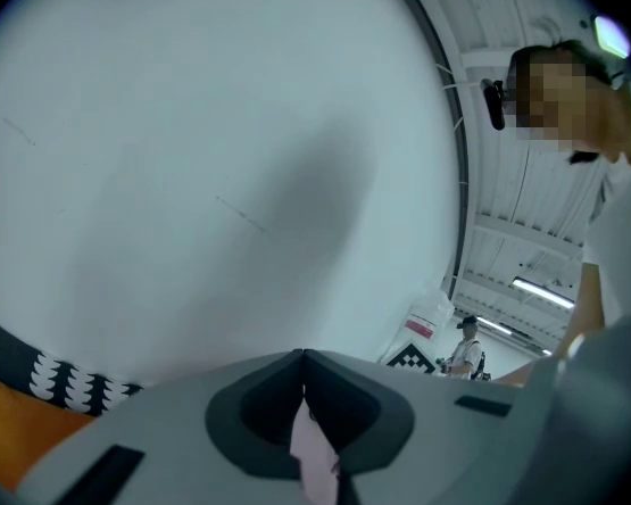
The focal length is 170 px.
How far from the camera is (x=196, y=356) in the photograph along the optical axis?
249mm

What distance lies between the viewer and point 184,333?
23.2cm

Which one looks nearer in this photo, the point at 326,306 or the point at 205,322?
the point at 205,322

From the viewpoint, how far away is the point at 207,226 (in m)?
0.24

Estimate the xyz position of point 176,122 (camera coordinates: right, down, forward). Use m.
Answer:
(-0.193, -0.195, 0.171)

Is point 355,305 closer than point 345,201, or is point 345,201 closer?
point 345,201

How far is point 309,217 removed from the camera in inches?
14.80

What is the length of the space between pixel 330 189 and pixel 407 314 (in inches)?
43.83

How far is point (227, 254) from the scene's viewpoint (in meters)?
0.27

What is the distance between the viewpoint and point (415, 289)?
1.10m

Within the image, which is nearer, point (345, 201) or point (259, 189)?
point (259, 189)

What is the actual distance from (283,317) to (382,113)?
2.271 feet

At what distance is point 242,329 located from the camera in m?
0.32

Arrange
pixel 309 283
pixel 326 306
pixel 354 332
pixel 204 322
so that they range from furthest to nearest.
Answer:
pixel 354 332
pixel 326 306
pixel 309 283
pixel 204 322

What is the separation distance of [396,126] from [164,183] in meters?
0.72

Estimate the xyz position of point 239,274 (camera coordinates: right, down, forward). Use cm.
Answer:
(-13.8, 4.0, 29.2)

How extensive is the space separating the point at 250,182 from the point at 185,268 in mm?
179

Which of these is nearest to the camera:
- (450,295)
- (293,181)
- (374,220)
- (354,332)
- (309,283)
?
(293,181)

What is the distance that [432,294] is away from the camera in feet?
3.62

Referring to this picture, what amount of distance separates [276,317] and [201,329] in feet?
0.54

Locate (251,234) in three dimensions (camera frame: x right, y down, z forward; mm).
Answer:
(-113, -33, 295)

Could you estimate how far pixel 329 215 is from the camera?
0.41 meters

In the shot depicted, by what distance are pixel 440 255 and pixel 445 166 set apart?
2.649 feet
